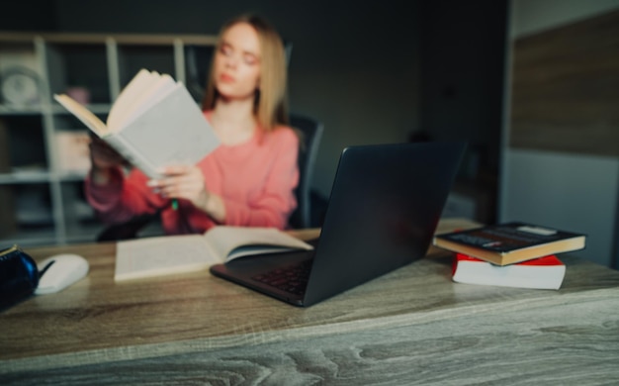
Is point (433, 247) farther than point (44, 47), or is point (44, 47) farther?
point (44, 47)

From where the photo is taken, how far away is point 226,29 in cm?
153

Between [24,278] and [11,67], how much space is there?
8.86 ft

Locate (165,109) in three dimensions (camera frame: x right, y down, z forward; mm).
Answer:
(-276, -160, 834)

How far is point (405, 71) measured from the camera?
15.4 ft

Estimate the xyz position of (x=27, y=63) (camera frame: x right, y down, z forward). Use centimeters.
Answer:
(-188, -86, 290)

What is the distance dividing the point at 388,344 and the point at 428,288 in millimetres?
144

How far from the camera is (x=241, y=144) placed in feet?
5.30

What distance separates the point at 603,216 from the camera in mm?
1971

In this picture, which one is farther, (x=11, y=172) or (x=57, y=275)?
(x=11, y=172)

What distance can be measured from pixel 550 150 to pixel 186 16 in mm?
3331

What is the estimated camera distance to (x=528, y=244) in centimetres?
74

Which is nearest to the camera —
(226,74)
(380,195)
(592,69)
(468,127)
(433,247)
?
(380,195)

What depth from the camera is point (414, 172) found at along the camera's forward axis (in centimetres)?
70

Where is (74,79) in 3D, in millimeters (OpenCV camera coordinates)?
(-1887, -910, 3496)

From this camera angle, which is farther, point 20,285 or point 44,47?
point 44,47

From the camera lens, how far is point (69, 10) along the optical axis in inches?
152

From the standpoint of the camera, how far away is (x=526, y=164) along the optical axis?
2496 mm

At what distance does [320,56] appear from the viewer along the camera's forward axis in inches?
176

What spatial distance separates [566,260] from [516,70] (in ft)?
6.56

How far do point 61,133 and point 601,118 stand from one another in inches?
119

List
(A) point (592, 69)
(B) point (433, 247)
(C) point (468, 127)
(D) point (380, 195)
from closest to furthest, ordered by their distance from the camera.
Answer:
(D) point (380, 195) → (B) point (433, 247) → (A) point (592, 69) → (C) point (468, 127)

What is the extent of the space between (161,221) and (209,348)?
119 centimetres
